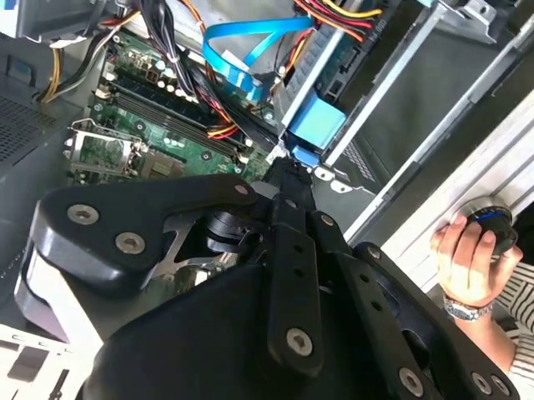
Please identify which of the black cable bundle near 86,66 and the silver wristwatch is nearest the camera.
black cable bundle
